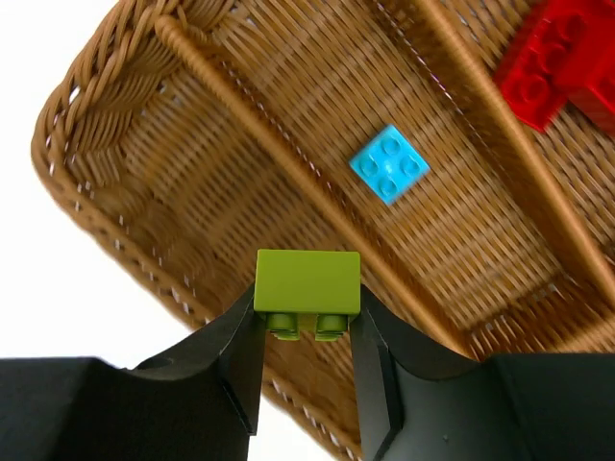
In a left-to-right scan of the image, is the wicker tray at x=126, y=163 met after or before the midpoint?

before

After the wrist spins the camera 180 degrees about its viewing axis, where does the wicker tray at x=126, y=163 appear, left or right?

right

